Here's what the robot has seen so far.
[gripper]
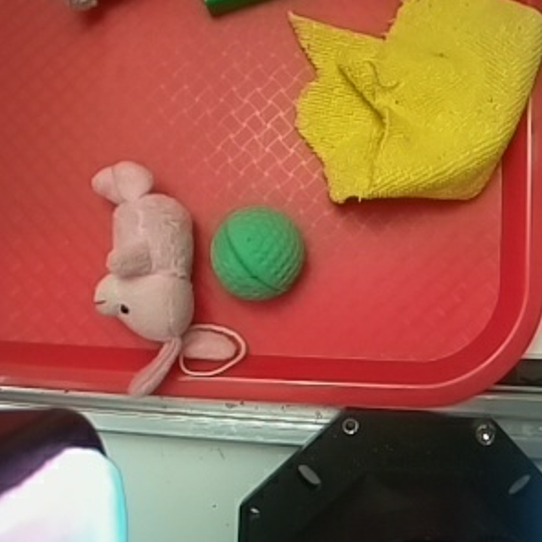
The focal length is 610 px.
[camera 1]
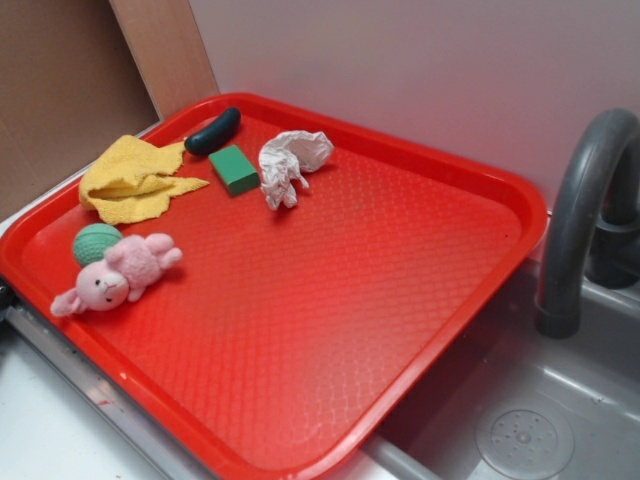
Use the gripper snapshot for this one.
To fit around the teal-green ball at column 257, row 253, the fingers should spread 3.8 cm.
